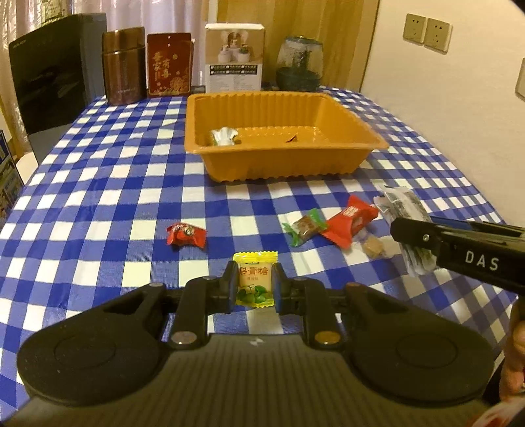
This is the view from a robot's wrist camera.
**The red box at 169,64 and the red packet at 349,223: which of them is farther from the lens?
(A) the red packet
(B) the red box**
(B) the red box

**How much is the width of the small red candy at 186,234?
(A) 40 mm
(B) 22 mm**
(B) 22 mm

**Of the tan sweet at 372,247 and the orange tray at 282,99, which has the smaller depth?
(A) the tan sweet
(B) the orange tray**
(A) the tan sweet

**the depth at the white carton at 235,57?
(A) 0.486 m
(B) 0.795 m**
(A) 0.486 m

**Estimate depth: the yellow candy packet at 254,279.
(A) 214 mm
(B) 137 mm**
(B) 137 mm

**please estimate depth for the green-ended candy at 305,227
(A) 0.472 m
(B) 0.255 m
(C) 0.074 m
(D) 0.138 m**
(B) 0.255 m

